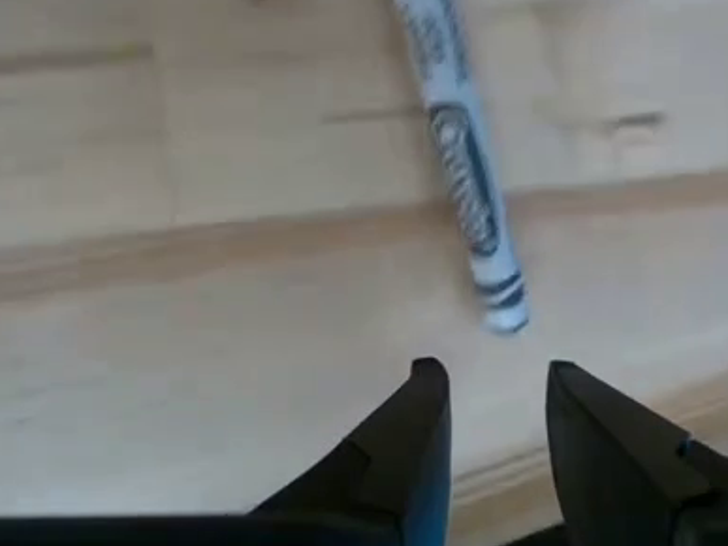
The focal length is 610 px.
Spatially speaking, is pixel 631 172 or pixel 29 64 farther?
pixel 631 172

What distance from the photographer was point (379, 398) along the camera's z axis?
0.122m

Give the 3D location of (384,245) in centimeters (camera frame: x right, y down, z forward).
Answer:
(0.4, -0.5, 10.9)

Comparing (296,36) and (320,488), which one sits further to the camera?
(296,36)

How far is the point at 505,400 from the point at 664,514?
0.253 ft

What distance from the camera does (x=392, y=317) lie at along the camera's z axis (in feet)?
0.380

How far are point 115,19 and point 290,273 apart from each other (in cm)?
4.4

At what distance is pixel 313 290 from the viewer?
0.109m

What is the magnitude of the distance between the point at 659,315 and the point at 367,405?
2.97 inches

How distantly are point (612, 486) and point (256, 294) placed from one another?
0.063m

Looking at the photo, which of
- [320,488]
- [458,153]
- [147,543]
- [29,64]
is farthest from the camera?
[458,153]

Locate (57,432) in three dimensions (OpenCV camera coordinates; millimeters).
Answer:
(-48, 25, 104)

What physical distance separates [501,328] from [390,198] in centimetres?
3.7

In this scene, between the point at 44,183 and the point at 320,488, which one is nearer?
the point at 320,488

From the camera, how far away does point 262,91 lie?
93mm

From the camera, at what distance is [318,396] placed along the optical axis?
0.117m

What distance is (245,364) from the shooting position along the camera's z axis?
11.0 cm

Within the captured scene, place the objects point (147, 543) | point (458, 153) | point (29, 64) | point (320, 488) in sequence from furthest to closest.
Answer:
point (458, 153) > point (29, 64) > point (320, 488) > point (147, 543)

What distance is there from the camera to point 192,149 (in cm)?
9.4

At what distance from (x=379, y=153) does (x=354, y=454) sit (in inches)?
2.07

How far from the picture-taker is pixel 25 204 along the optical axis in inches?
3.54

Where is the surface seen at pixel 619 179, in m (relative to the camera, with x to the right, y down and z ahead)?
(0.053, -0.020, 0.121)

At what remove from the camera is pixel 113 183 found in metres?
0.092
